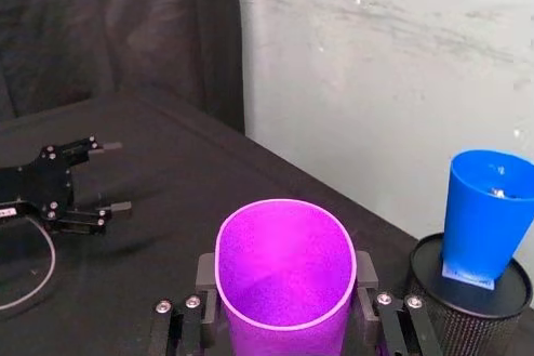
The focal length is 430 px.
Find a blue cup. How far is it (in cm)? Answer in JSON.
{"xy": [483, 224], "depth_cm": 28.3}
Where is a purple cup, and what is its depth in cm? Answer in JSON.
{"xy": [286, 264], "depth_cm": 17.2}
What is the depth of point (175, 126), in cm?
74.5
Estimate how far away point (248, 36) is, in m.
1.093
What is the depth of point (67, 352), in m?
0.368
